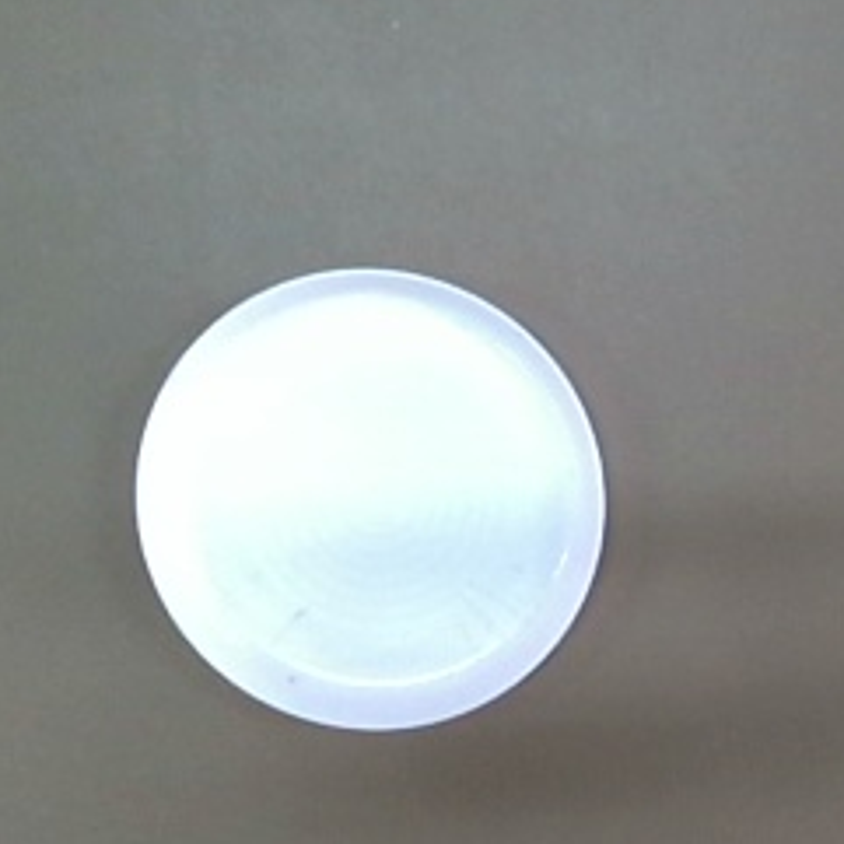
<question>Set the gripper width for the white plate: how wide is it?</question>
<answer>about 18.7 cm</answer>
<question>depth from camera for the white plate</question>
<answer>about 55.5 cm</answer>
